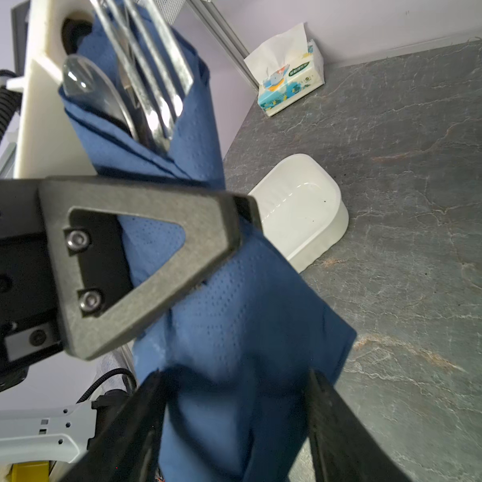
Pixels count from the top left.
<question>Should someone behind the camera, looking the same way, grab the utensils at (144, 83) with their right or left hand if they want to reach across their body?</question>
<answer>right</answer>
<question>Dragging the utensils at (144, 83) to the right in the image: toward the centre or away from the centre?</question>
<answer>toward the centre</answer>
